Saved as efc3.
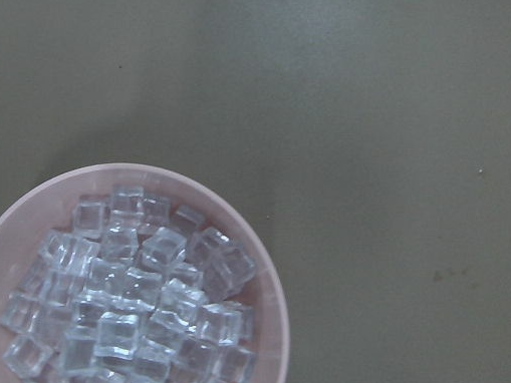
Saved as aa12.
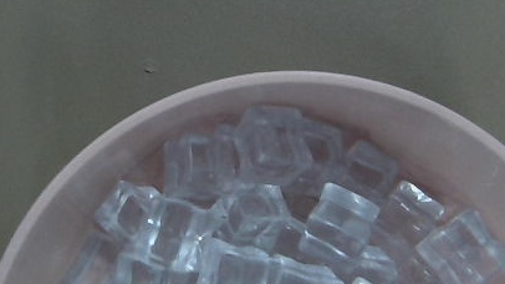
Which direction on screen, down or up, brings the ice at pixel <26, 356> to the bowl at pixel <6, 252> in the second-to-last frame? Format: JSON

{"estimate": "up"}

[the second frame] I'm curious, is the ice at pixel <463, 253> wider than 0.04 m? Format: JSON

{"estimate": false}

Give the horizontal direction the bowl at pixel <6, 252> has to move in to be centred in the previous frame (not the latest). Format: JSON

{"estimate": "right"}

